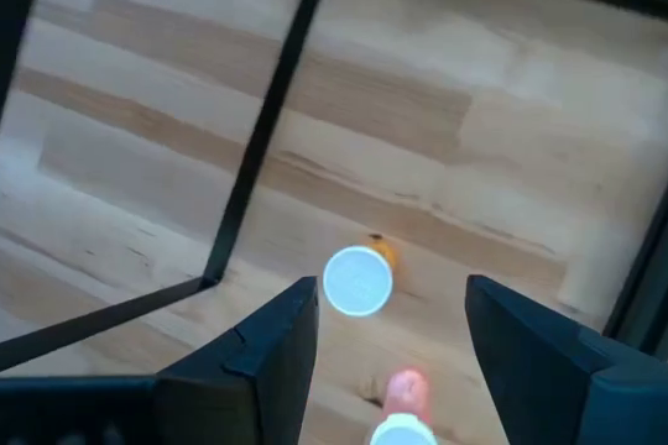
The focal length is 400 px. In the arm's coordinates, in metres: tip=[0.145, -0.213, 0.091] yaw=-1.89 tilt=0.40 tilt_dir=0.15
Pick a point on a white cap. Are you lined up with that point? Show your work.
White cap: at (356, 276)
Going straight down, the gripper lands at: (417, 258)
Gap right in the image ≈ -0.019 m
Gap up in the image ≈ -0.002 m
Image right, in the arm's axes = (cos(yaw), sin(yaw)) = (cos(-1.89), sin(-1.89)) = (-0.314, -0.949)
Image up, in the arm's axes = (-sin(yaw), cos(yaw)) = (0.949, -0.314)
Move = gap right · image right + gap up · image up = -0.019 · (-0.314, -0.949) + (-0.002) · (0.949, -0.314) = (0.004, 0.019) m
New position = tip + move = (0.145, -0.213) + (0.004, 0.019) = (0.149, -0.194) m
Length of the move = √(0.004² + 0.019²) = 0.019 m
Lined up (within 0.02 m)? 0.019 < 0.02, so yes
